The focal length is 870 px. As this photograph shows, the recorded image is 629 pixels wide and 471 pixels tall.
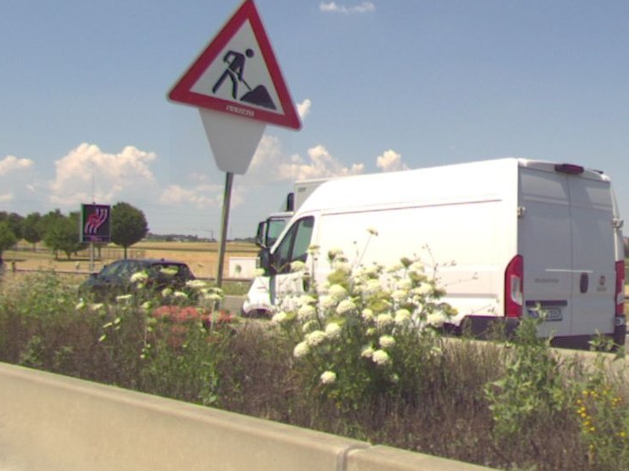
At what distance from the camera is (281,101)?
7634 millimetres

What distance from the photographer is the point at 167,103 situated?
7443 millimetres

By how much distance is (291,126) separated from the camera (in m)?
7.65

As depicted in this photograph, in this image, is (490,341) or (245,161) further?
(490,341)

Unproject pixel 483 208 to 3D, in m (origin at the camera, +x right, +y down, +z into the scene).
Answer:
(1.73, -0.27, 8.75)

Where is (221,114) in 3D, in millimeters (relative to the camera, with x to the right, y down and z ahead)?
(-726, -965, 7386)

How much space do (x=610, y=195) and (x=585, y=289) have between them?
2.82ft

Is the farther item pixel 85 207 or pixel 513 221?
pixel 85 207

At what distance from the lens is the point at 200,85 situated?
730cm

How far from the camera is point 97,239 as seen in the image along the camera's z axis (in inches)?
2413

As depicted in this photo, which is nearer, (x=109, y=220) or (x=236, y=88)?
(x=236, y=88)

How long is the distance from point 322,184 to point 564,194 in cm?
1451

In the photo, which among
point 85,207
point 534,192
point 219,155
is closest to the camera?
point 219,155

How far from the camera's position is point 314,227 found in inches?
899

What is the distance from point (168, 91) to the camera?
23.6 feet

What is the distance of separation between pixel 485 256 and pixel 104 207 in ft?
181

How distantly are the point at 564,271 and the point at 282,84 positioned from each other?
9.91ft

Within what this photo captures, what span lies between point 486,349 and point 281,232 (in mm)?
15749

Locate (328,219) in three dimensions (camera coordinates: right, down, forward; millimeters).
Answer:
(431, -389, 22329)

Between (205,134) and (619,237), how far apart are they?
3.71 metres

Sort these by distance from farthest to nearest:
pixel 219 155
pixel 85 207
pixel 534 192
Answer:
pixel 85 207 → pixel 534 192 → pixel 219 155

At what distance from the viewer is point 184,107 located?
7267 mm

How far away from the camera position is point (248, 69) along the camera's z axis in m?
7.55
